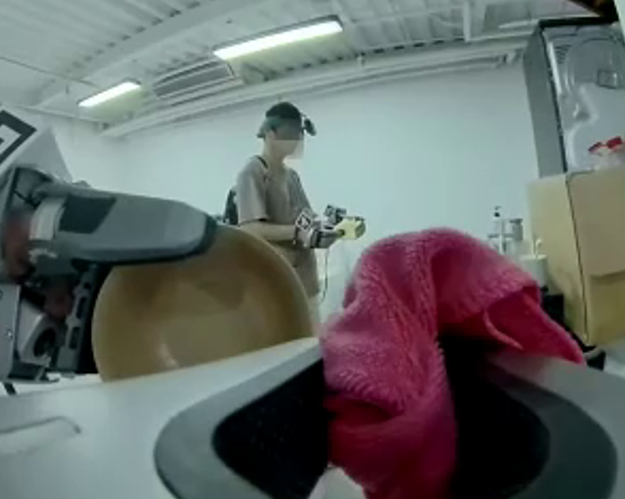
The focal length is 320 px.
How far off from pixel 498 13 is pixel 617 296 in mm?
2689

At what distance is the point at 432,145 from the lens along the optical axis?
298.2cm

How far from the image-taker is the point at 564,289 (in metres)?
0.739

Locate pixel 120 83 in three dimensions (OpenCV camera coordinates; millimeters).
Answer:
(-2186, -1665, 3104)

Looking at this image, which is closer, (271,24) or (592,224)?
(592,224)

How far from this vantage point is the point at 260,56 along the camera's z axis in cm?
319.7

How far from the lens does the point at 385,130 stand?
3147 millimetres

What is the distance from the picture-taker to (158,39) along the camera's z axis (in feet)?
8.176

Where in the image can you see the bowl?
(194, 306)

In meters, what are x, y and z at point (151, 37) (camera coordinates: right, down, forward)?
(-1.585, -1.837, 2.523)

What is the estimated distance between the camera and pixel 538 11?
5.848 ft

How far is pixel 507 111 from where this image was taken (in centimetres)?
262.3

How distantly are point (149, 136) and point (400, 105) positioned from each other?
3615 mm

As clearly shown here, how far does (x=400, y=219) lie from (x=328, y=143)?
116.4 centimetres

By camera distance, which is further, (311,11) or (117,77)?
(117,77)

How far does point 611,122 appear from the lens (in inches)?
38.21

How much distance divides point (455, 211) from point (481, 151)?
0.673 meters

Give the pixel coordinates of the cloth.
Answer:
[411, 374]

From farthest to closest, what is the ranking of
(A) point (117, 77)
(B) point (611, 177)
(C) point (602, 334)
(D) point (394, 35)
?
(A) point (117, 77) > (D) point (394, 35) > (C) point (602, 334) > (B) point (611, 177)
